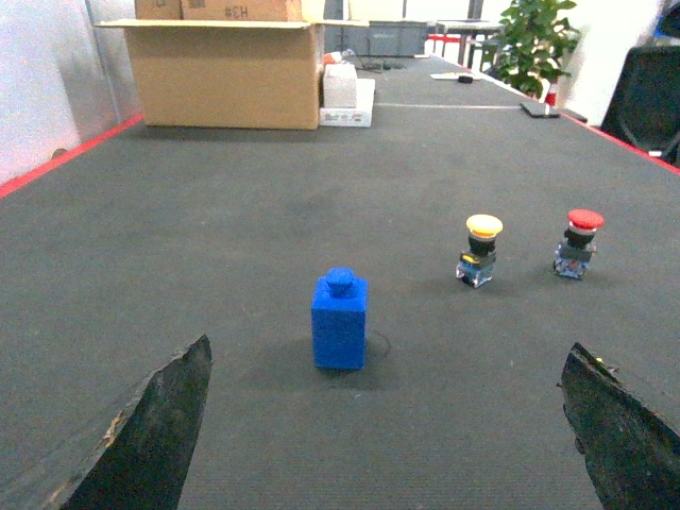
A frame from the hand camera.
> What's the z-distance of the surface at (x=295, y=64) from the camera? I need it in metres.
Estimated at 1.038 m.
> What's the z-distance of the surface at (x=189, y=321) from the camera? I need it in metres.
Estimated at 0.454 m.
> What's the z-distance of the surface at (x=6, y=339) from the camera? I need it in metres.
Estimated at 0.428 m.
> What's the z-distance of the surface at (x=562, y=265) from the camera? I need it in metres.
Estimated at 0.526 m.
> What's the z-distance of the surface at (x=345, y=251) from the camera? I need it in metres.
Estimated at 0.588 m.
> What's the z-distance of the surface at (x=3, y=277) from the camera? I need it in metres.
Estimated at 0.522 m.
